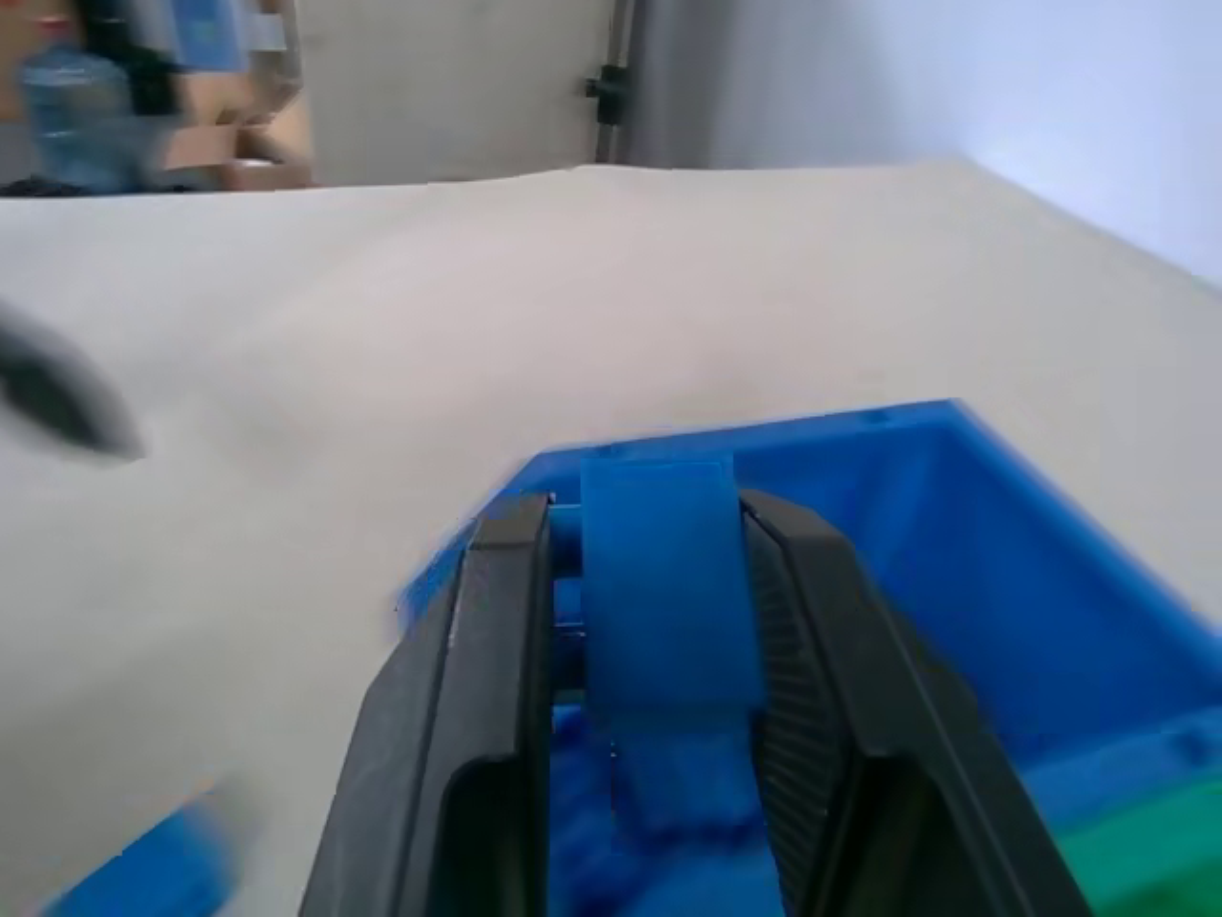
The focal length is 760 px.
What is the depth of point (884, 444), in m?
0.22
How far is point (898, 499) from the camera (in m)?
0.24
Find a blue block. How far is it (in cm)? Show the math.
Position in the image: (673, 654)
Edge pixels: (658, 464), (678, 726)
Size in pixels = √((678 − 658)² + (726 − 464)²) = 263 px
Real size ≈ 3.0 cm
Depth = focal length × real size / size in pixels = 760 × 3.0 / 263 = 8.7 cm
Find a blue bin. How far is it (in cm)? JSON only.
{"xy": [936, 511], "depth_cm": 23.7}
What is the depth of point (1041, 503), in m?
0.21
